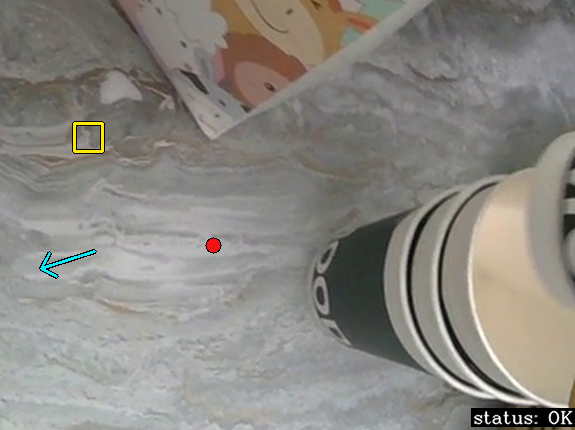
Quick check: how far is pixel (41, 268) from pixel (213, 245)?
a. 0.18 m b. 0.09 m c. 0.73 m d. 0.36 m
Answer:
b.
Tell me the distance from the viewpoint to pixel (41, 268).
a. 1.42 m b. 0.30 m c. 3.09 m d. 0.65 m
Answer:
b.
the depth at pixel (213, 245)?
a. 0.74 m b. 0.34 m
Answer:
b.
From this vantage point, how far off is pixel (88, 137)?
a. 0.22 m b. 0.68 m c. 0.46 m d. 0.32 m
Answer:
d.
